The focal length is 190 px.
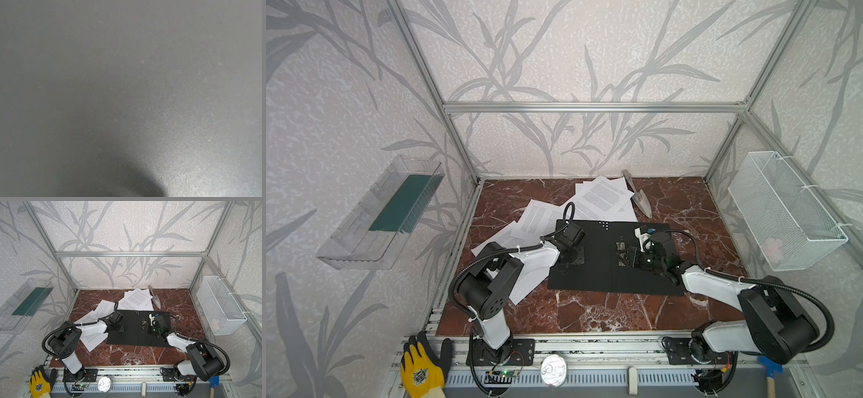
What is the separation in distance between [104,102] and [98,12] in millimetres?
39

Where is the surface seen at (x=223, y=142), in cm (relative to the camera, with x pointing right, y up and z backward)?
(5.2, -2.3, -9.7)

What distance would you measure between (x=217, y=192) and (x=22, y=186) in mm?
97

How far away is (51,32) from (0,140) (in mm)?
49

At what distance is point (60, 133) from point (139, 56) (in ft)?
0.165

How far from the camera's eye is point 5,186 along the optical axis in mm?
87

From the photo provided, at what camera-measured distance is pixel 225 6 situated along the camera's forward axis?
10.0 centimetres

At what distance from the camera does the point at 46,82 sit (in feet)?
0.295

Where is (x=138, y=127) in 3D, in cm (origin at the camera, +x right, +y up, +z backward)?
(0.4, -1.4, -9.3)

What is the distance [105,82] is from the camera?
9.2 cm

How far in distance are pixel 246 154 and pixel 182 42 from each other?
0.069m

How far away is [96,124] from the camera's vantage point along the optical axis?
0.299 ft

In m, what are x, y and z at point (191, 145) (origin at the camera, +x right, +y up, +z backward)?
(0.033, -0.024, -0.095)

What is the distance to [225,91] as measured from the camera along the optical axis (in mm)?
98

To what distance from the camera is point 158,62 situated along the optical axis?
0.312 feet

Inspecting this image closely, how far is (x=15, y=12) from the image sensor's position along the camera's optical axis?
9.0 centimetres

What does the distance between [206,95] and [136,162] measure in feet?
0.163

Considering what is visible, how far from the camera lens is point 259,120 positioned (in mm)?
99
